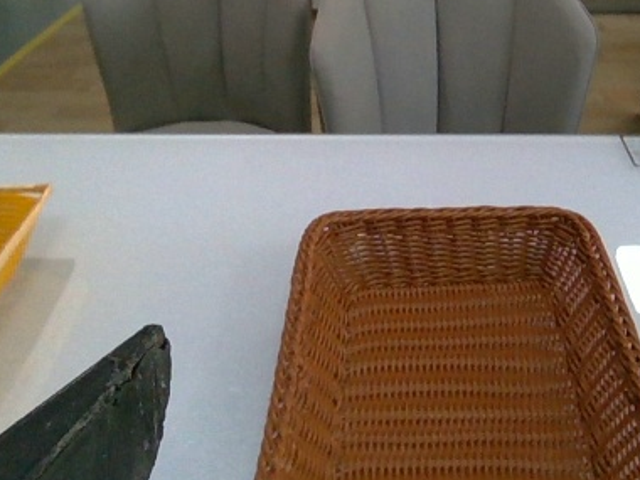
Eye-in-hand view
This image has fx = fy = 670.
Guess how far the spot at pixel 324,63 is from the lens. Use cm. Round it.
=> 101
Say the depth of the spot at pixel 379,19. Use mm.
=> 1058
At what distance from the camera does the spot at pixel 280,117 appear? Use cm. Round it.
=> 138
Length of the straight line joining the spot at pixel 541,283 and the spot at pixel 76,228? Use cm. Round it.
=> 46
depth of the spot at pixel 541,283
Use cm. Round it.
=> 57
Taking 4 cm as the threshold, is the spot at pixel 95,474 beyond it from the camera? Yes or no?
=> yes
